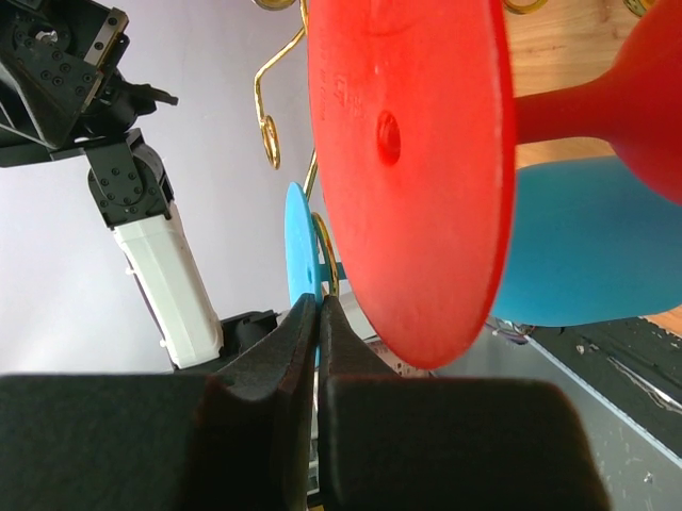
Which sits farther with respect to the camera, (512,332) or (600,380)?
(512,332)

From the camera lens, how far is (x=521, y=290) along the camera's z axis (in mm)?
167

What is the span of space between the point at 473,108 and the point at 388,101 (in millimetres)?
25

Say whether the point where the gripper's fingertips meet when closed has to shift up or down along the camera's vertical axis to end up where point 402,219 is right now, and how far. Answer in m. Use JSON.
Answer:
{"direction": "up", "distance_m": 0.025}

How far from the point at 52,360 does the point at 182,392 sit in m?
0.932

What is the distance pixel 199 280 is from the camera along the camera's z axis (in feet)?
1.477

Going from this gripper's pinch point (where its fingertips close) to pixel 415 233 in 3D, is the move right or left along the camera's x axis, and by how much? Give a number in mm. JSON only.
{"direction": "right", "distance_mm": 18}

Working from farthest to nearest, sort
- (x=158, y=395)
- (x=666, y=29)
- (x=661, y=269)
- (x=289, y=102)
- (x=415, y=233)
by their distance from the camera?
1. (x=289, y=102)
2. (x=661, y=269)
3. (x=666, y=29)
4. (x=415, y=233)
5. (x=158, y=395)

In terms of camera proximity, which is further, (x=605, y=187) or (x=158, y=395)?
(x=605, y=187)

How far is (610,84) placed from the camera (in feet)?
0.260

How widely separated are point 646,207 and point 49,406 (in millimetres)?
197

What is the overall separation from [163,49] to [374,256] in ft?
2.278

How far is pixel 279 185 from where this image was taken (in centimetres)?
76.7

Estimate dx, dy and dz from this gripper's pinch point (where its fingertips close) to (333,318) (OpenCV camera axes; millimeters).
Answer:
(5, -1, -30)

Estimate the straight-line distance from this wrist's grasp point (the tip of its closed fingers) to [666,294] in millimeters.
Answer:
144

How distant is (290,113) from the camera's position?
72.1 cm

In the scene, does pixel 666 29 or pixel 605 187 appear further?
pixel 605 187

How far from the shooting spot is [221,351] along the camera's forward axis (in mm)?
481

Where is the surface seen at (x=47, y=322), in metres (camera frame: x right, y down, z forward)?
(-0.529, 0.126, 0.747)

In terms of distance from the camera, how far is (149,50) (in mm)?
629

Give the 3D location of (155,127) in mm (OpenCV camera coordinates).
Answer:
(-299, -206, 674)

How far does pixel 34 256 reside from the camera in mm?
698

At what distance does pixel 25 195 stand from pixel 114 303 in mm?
234

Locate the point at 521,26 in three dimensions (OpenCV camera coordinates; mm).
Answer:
(219, -271, 489)

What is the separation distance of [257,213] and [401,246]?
2.401ft

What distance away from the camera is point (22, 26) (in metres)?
0.269

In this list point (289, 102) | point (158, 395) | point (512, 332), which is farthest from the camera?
point (289, 102)
